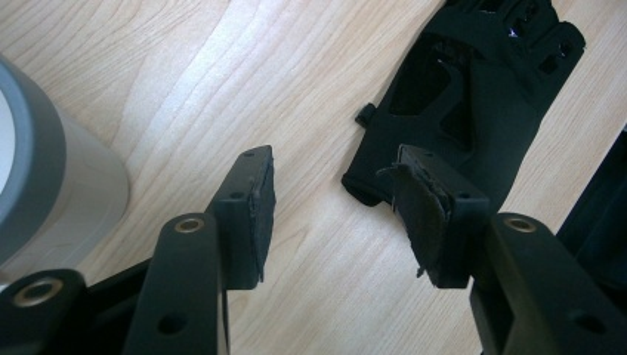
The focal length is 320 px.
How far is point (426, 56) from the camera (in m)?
0.196
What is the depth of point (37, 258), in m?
0.118
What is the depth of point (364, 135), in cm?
18.3
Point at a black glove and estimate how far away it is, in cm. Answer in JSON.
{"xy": [494, 53], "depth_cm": 20.3}
